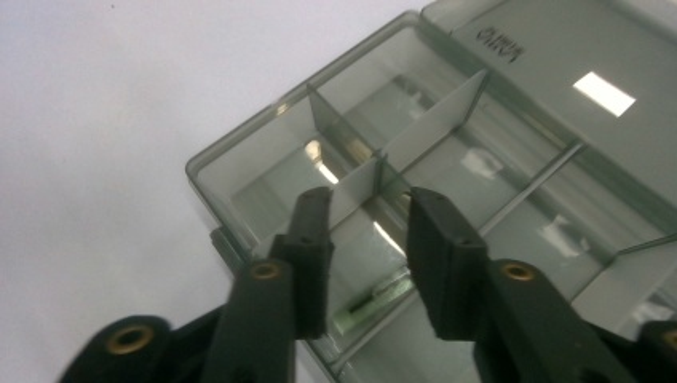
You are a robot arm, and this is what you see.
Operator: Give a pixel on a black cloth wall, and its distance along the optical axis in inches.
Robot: Not in view
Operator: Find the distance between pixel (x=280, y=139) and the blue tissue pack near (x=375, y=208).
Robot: Not in frame
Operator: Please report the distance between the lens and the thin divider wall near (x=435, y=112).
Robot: Roughly 5.8 inches
